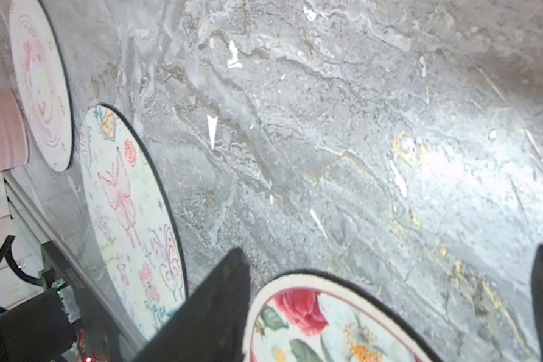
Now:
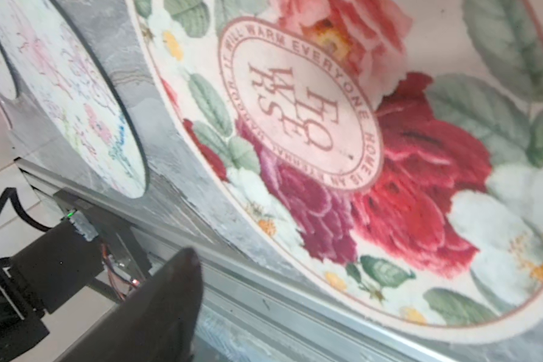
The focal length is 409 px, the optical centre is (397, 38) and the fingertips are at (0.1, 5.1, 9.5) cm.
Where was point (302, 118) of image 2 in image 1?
out of view
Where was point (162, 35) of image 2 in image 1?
[274, 345]
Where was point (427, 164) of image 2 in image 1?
out of view
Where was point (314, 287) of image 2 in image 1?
out of view
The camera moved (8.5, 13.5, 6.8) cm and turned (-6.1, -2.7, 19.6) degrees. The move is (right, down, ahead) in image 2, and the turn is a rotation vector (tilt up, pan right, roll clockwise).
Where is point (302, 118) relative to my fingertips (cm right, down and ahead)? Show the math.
In image 1: out of view, so can't triangulate
Depth ≈ 13.6 cm
Right of the camera ≈ -3.2 cm
Down from the camera ≈ 2.5 cm
Offset = (right, down, depth) - fingertips = (-3.2, 2.5, 13.6) - (0.1, 5.1, 9.5) = (-3.3, -2.6, 4.1) cm
Between the fingers? no
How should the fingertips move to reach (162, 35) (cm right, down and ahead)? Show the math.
In image 1: (274, 345)
Lens distortion: small, but non-square pixels can throw off triangulation
Depth ≈ 16.6 cm
Right of the camera = (x - centre x) * depth / focal length = (162 - 397) * 16.6 / 409 = -9.5 cm
Down from the camera = (y - centre y) * depth / focal length = (35 - 38) * 16.6 / 409 = -0.1 cm
Offset = (right, down, depth) - fingertips = (-9.5, -0.1, 16.6) - (0.1, 5.1, 9.5) = (-9.6, -5.2, 7.1) cm
Between the fingers? no
